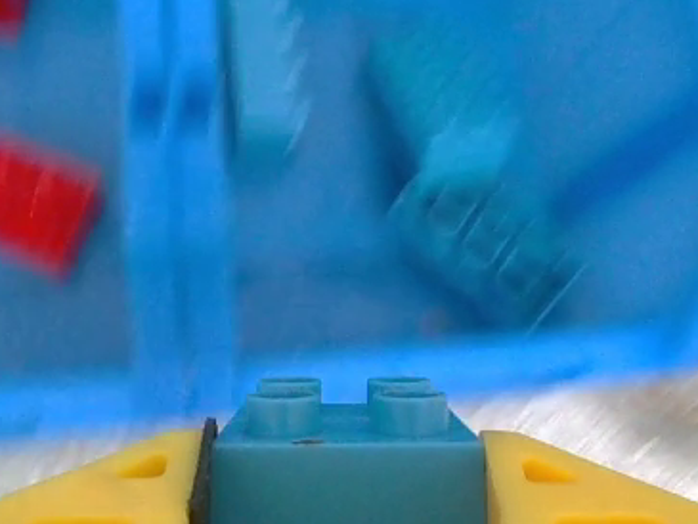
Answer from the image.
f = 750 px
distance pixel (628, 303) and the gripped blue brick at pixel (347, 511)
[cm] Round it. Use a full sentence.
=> The vector from pixel (628, 303) to the gripped blue brick at pixel (347, 511) has a length of 19 cm.
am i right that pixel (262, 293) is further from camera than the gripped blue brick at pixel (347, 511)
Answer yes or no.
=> yes
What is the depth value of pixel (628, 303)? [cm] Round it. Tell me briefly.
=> Pixel (628, 303) has a depth from the camera of 25 cm.
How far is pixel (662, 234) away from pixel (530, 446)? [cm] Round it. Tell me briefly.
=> The 3D distance between pixel (662, 234) and pixel (530, 446) comes to 16 cm.
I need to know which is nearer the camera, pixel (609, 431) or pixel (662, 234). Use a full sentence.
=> Of pixel (609, 431) and pixel (662, 234), the lower depth value goes to pixel (662, 234).
